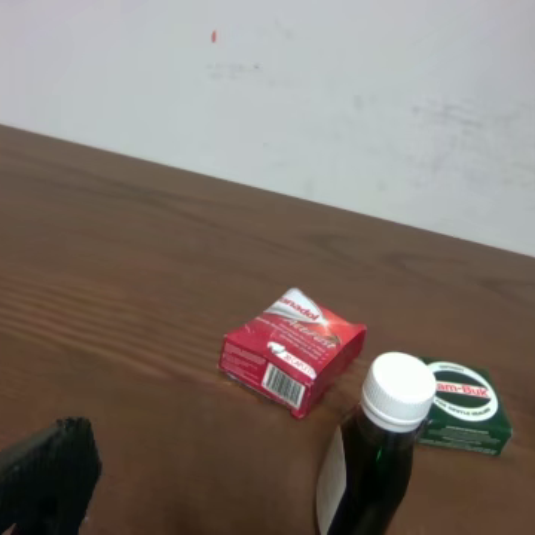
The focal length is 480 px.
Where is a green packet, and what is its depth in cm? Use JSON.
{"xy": [467, 421], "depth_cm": 31.5}
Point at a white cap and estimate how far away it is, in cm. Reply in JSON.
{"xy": [401, 381], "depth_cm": 20.4}
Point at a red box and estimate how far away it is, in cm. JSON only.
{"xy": [289, 351], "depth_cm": 31.8}
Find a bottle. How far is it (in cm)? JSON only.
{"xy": [367, 461], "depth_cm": 21.4}
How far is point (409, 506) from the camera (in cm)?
28.3
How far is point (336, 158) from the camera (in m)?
0.592
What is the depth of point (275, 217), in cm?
56.5
